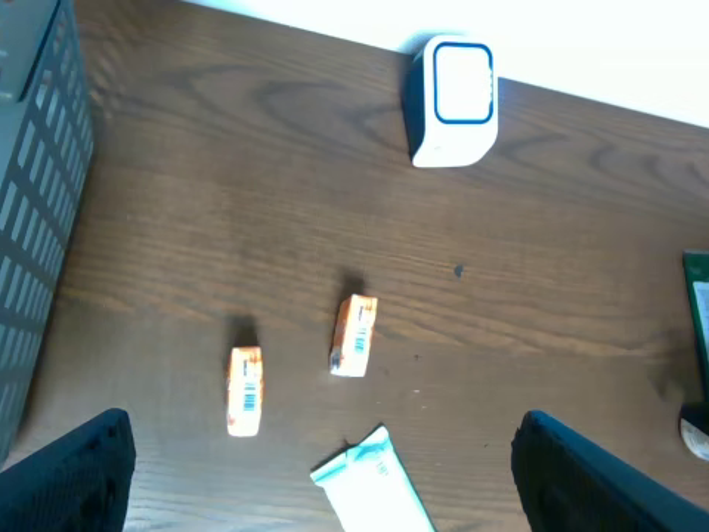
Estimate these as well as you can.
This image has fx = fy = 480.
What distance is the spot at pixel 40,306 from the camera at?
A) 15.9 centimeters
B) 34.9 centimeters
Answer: B
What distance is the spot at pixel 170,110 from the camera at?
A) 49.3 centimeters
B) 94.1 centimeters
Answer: A
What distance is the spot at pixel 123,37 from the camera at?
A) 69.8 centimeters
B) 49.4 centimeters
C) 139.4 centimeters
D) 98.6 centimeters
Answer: B
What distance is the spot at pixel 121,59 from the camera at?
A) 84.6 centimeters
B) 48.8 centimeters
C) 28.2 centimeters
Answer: B
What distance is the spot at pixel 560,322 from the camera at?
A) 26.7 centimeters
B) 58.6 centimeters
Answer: B
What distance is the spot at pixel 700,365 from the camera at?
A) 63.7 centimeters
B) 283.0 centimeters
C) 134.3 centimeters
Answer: A
